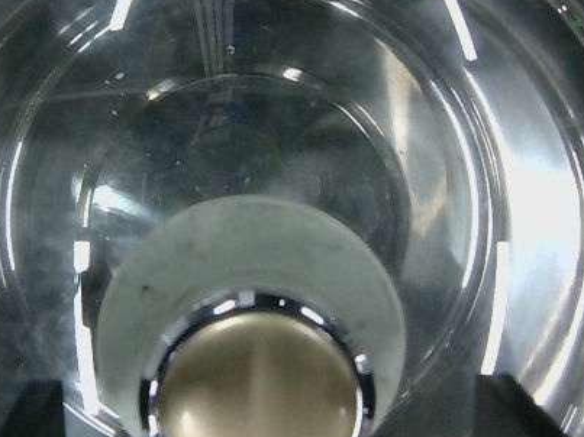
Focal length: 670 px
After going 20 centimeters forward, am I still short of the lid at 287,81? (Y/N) N
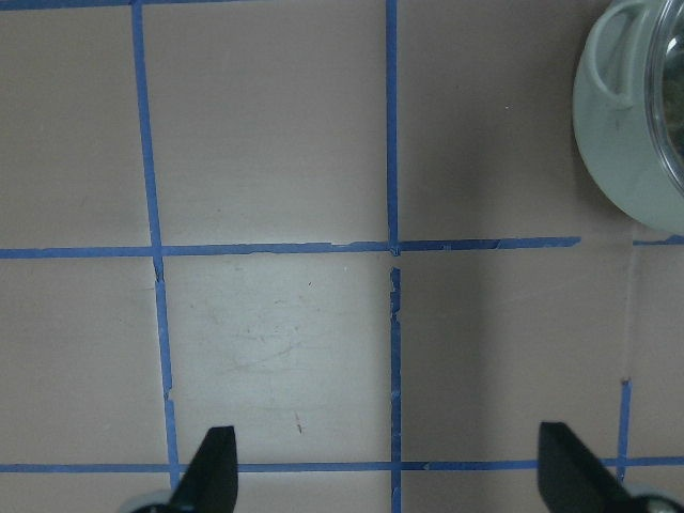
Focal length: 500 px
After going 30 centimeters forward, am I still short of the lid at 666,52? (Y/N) N
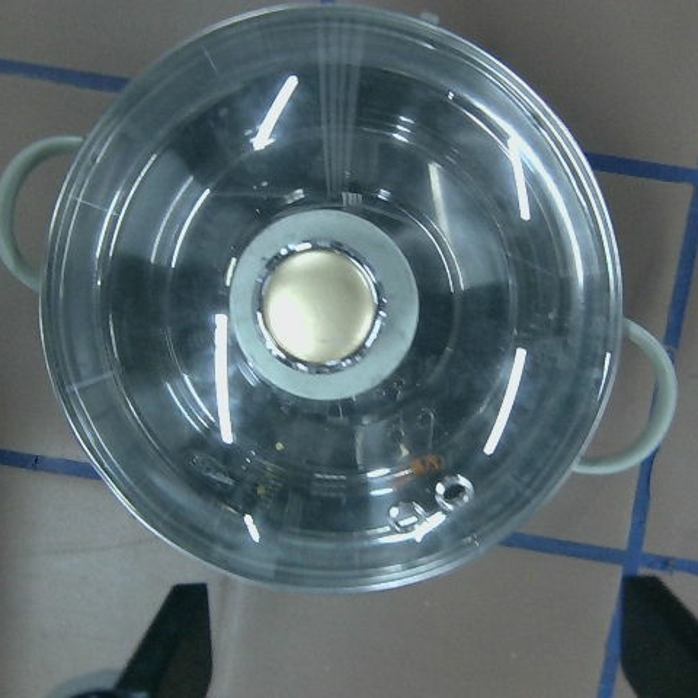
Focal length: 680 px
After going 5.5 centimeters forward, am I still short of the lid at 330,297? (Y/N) Y
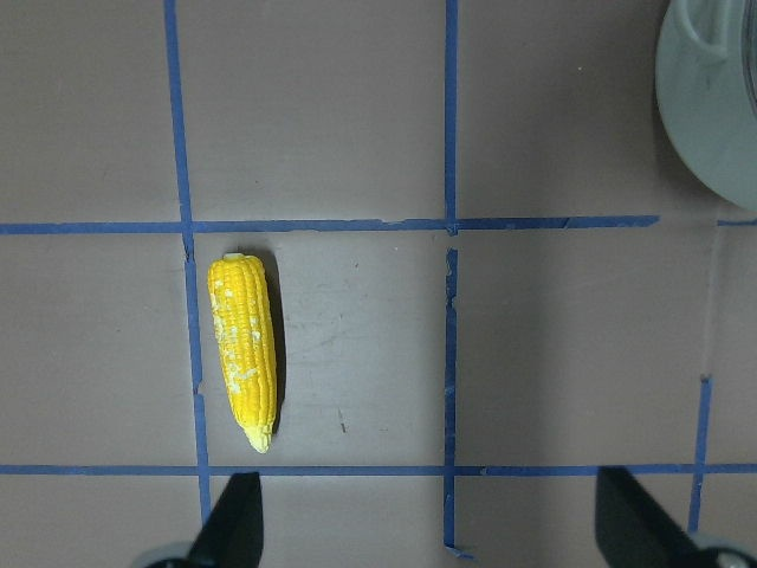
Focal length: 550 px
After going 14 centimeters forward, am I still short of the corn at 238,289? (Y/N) Y
